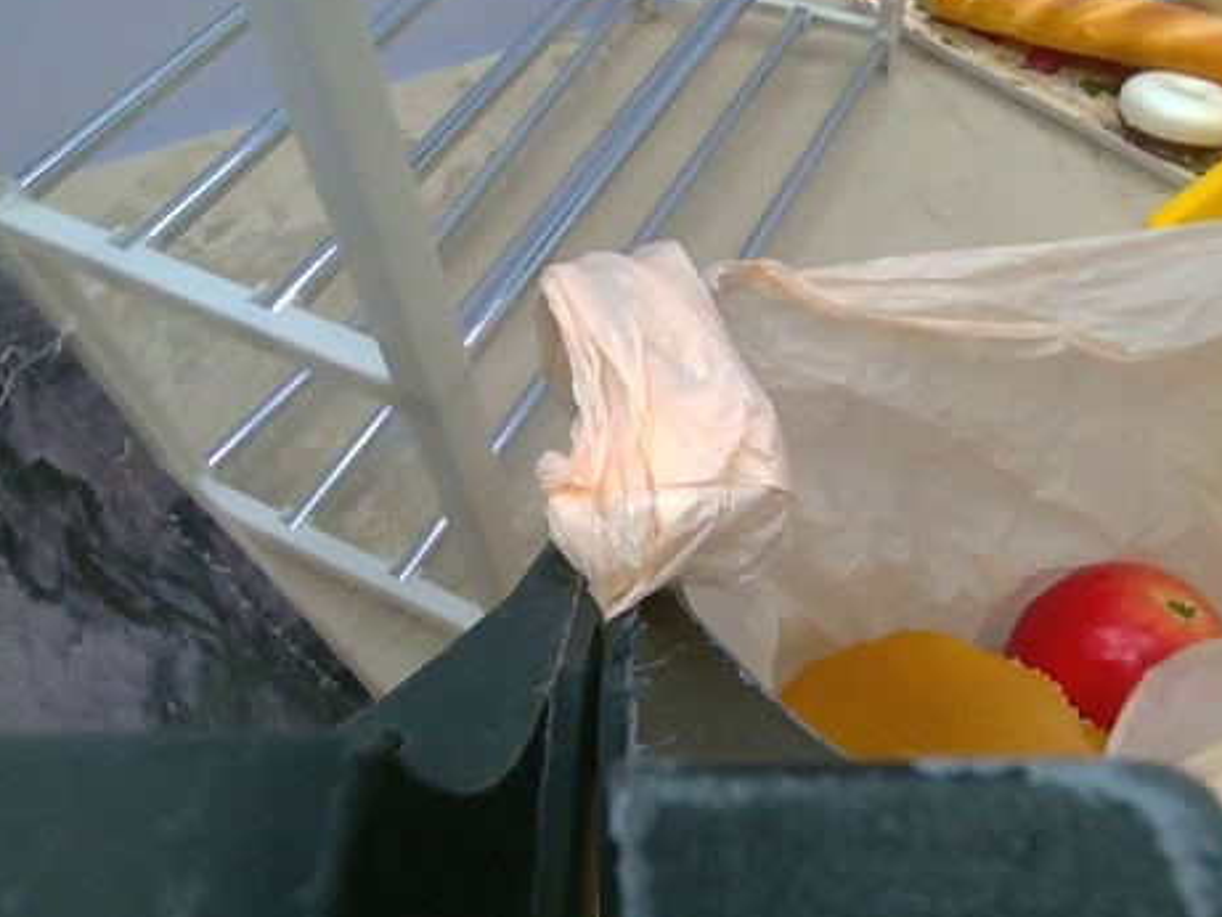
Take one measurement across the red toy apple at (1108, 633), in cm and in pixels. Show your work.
Physical size ≈ 4.7 cm
Endpoints: (1054, 678), (1177, 578)
Apparent size = √((1177 - 1054)² + (678 - 578)²) = 159 px
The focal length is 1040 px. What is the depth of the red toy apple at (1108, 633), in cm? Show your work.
Distance from the camera = focal length × physical size / apparent size = 1040 × 4.7 / 159 = 30.7 cm
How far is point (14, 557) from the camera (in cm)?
17.0
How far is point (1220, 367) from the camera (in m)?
0.284
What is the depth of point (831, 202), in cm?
59.2
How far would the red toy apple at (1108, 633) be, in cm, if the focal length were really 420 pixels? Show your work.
Distance from the camera = focal length × physical size / apparent size = 420 × 4.7 / 159 = 12.4 cm
